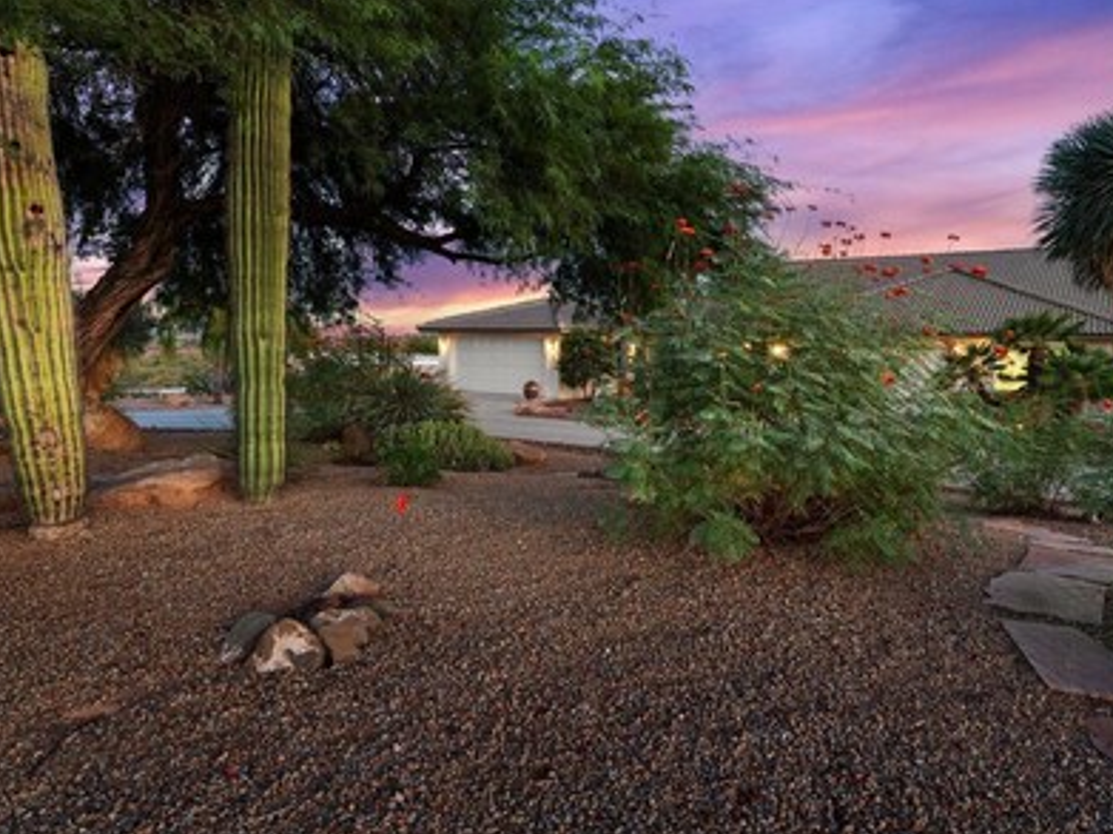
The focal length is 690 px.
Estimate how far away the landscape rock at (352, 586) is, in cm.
299.2
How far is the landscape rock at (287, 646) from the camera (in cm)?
248.4
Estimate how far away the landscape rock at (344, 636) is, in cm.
258.0
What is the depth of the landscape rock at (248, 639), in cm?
261.1
